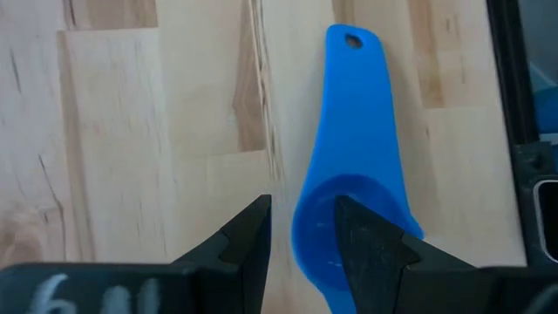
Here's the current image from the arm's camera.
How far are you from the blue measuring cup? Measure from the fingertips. From the fingertips, the distance to the blue measuring cup comes to 3.1 centimeters.
